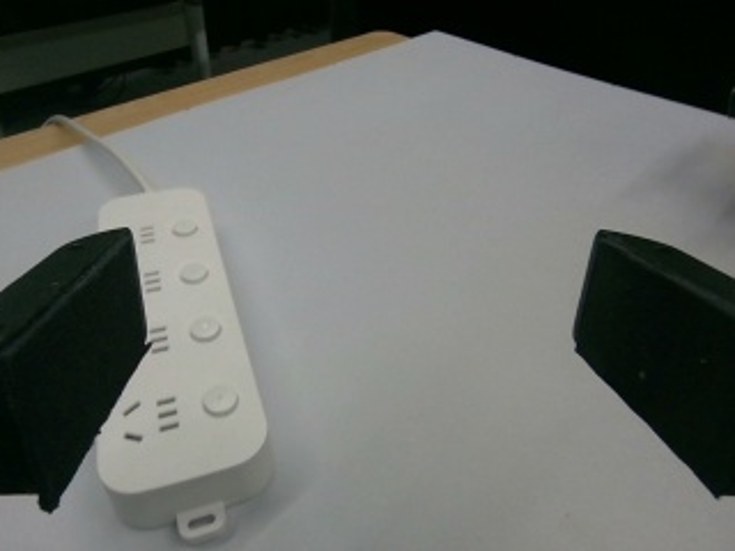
the depth at the spot at pixel (47,396), in inches?
Answer: 2.5 inches
the depth at the spot at pixel (432,416), in inches?
Answer: 9.8 inches
the depth at the spot at pixel (497,42), in inches?
Answer: 30.8 inches
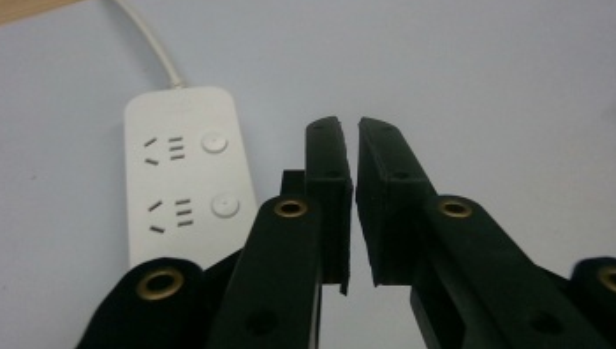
the depth at the spot at pixel (490,247), in inches?
Answer: 2.6 inches
the depth at the spot at pixel (340,259), in inches?
Answer: 3.5 inches
the depth at the spot at pixel (372,101), in inches?
Answer: 12.2 inches
